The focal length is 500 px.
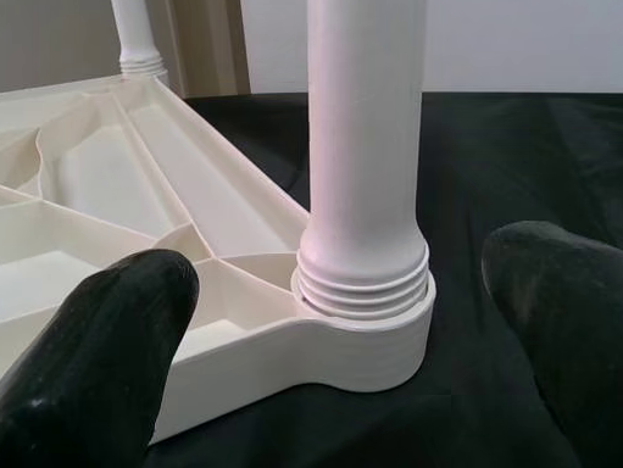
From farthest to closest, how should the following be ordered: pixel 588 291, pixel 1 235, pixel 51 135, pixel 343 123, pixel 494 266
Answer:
pixel 51 135 > pixel 1 235 > pixel 343 123 > pixel 494 266 > pixel 588 291

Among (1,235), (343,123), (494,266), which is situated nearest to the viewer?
(494,266)

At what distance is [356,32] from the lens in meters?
0.13

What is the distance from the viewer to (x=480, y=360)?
0.611 ft

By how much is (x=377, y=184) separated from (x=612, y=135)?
293mm

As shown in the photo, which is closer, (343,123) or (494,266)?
(494,266)

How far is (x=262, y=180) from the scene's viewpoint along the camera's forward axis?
26.1cm

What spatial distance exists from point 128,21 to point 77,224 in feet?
1.08

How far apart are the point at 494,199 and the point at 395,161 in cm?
16.6

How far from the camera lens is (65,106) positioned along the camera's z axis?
437 millimetres

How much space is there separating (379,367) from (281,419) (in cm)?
3.8

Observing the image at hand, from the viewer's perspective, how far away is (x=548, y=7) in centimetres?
39.7

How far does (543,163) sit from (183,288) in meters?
0.29

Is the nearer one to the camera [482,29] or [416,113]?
[416,113]

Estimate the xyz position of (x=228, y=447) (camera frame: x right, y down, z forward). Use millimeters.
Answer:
(-26, 68, 161)

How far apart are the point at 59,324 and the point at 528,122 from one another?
0.40 meters

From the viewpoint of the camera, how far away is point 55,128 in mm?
380

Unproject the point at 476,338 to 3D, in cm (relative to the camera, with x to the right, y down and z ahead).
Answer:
(6.4, 4.0, 19.5)

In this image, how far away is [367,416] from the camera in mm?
169

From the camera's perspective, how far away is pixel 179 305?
9.2 cm

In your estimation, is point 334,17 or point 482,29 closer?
point 334,17

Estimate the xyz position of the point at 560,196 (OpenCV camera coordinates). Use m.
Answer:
(0.143, -0.022, 0.287)

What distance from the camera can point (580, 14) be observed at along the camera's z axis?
1.278ft
